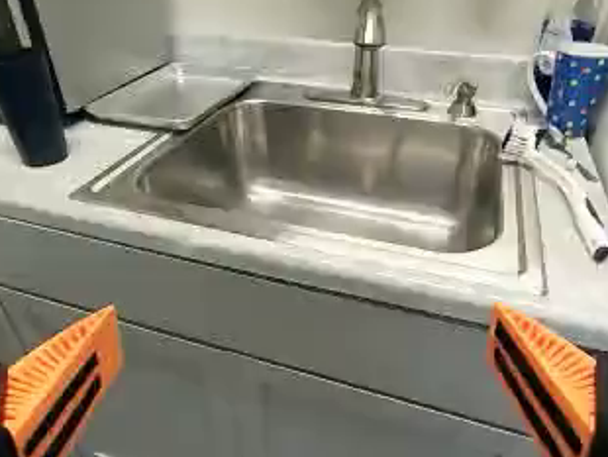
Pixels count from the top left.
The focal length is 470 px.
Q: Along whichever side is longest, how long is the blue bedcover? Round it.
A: There isn't a blue bedcover in this view.
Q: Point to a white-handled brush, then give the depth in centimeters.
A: (x=561, y=181), 64 cm
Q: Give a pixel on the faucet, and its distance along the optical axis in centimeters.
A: (x=367, y=46), 89 cm
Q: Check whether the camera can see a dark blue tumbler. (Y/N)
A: Y
